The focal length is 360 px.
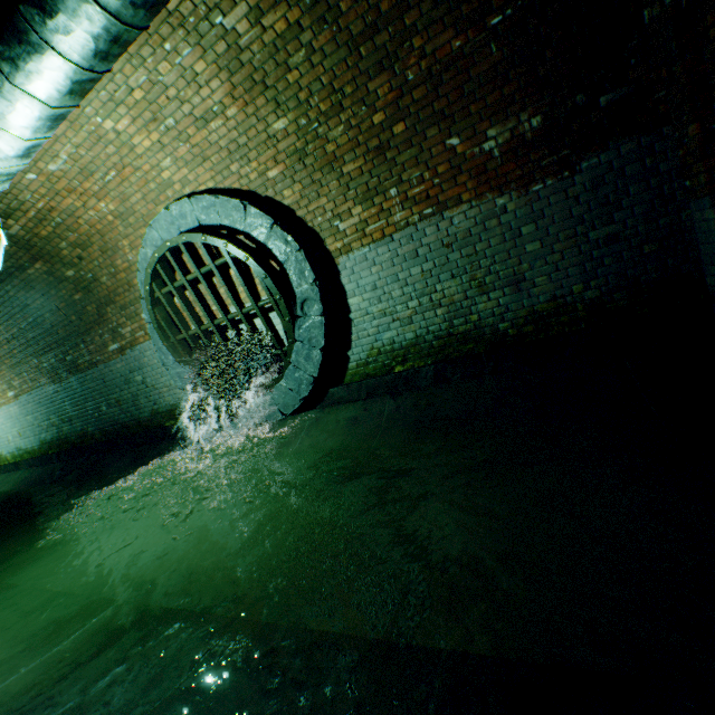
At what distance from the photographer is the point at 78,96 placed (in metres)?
2.86

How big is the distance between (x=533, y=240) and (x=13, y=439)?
1364cm

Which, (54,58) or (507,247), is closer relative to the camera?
(54,58)

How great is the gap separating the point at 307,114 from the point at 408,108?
1.12m

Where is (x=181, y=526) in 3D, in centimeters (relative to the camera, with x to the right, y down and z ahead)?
(-193, 186, 393)

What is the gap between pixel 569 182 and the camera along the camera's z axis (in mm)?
3467

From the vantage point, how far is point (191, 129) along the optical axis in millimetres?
4238

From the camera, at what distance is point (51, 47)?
2.41m

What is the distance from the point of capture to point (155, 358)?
6660mm

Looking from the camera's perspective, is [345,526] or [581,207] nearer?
[345,526]

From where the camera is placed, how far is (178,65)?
3664 mm

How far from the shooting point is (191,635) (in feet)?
6.80

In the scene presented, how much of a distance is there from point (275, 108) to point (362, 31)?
46.3 inches

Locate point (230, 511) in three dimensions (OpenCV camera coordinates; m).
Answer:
(-1.39, 1.68, 3.91)

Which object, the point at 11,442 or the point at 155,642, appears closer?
the point at 155,642

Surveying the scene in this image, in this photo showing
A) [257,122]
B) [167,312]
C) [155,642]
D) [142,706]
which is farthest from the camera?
[167,312]

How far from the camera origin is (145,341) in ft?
21.8

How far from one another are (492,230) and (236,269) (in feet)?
10.4

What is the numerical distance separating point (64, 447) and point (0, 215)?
19.9 ft

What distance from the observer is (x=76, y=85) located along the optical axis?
2.71 meters

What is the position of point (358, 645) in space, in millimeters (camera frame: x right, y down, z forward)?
(3, 1341, 1667)

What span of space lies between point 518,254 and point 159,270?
4889 mm

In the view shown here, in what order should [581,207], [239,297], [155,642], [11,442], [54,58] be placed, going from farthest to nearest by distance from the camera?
[11,442] → [239,297] → [581,207] → [54,58] → [155,642]
